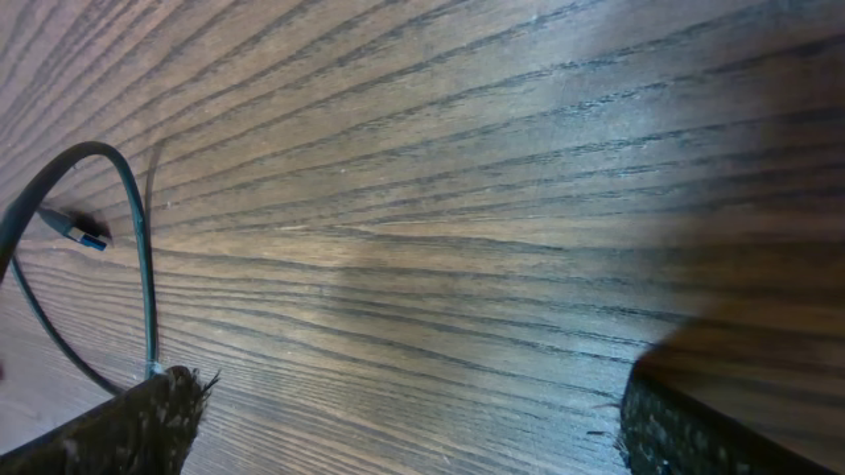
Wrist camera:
What is the forward (approach-axis) distance from the jaw tips to the blue-tipped plug at pixel (60, 222), in centimeters? 12.3 cm
Tell me if the blue-tipped plug at pixel (60, 222) is further right than the fingers. Yes or no? no
